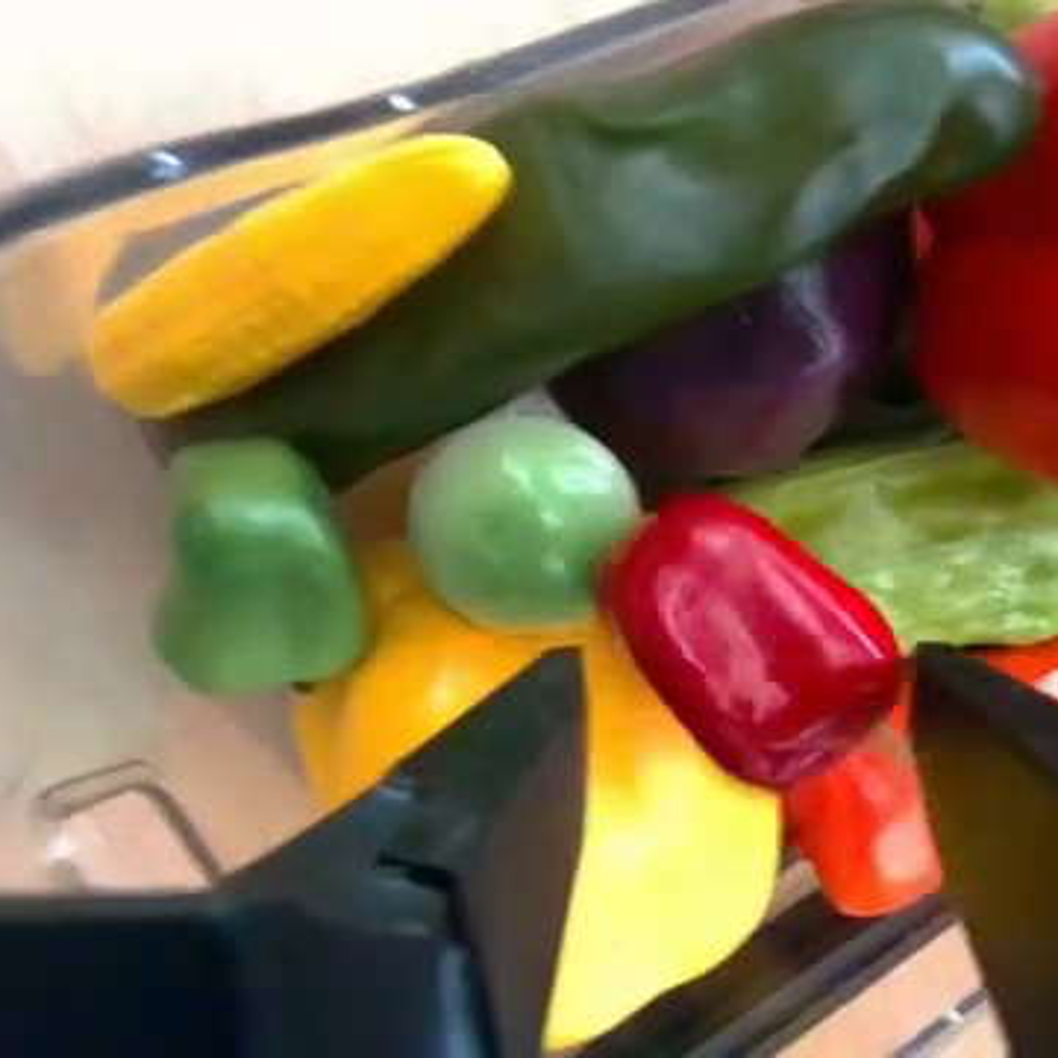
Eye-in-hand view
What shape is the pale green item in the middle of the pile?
It is round, almost like a ball.

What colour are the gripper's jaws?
Black.

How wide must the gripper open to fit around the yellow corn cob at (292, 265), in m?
0.017 m.

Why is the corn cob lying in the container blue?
It's actually yellow, not blue.

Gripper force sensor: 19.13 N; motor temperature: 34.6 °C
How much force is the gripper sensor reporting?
19.13 N

